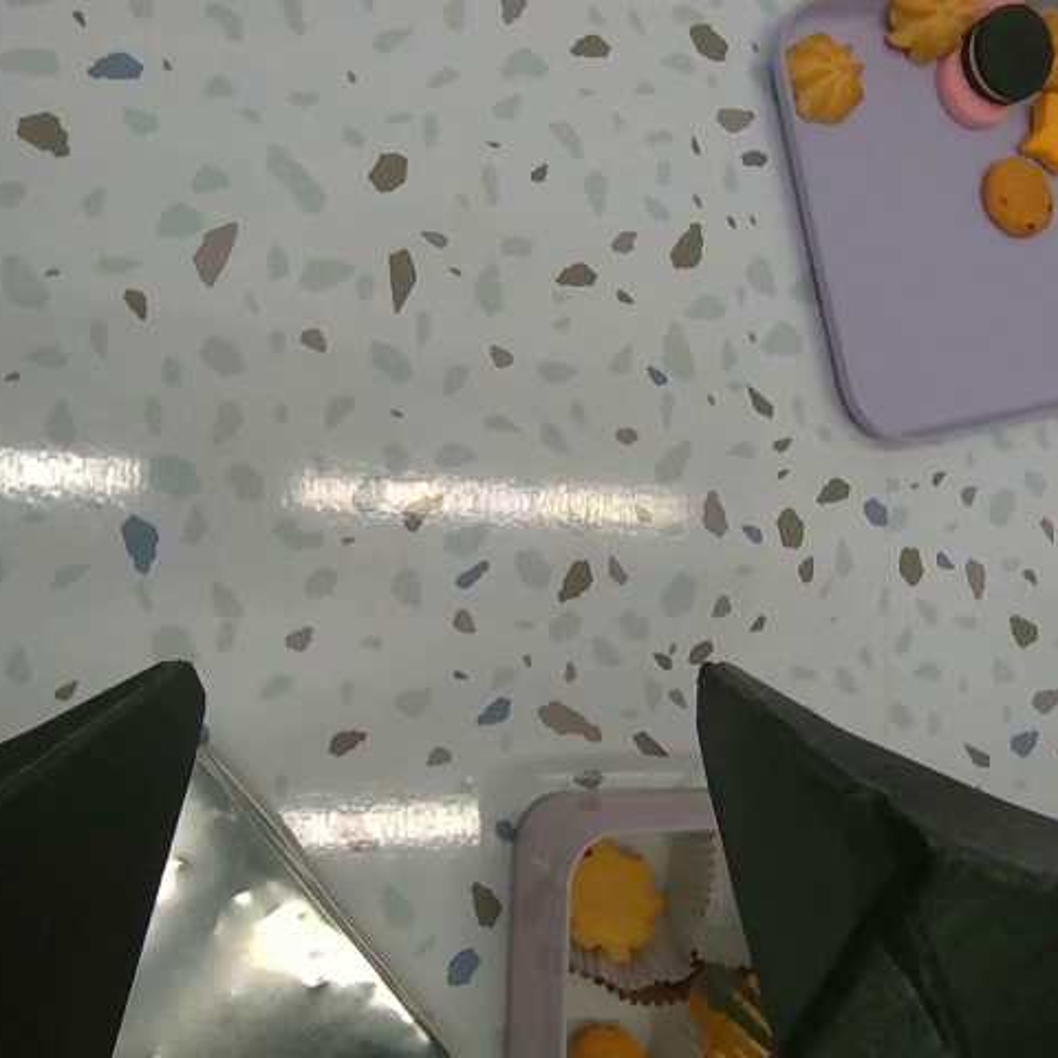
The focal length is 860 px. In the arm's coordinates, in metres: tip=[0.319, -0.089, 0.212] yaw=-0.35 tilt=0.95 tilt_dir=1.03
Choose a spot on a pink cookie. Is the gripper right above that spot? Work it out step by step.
Pink cookie: pixel (959, 100)
Spot straight below the gripper: (333, 637)
Offset right in the image: about 0.306 m
Offset up in the image: about 0.271 m
Image right, in the arm's axes = (cos(yaw), sin(yaw)) = (cos(-0.35), sin(-0.35)) = (0.939, -0.343)
Image up, in the arm's axes = (-sin(yaw), cos(yaw)) = (0.343, 0.939)
Move = offset right * image right + offset up * image up = 0.306 * (0.939, -0.343) + 0.271 * (0.343, 0.939) = (0.380, 0.150) m
Target = tip + move = (0.319, -0.089) + (0.380, 0.150) = (0.699, 0.061) m
Length of the move = sqrt(0.380^2 + 0.150^2) = 0.409 m
Lined up (within 0.02 m)? 0.409 >= 0.02, so no
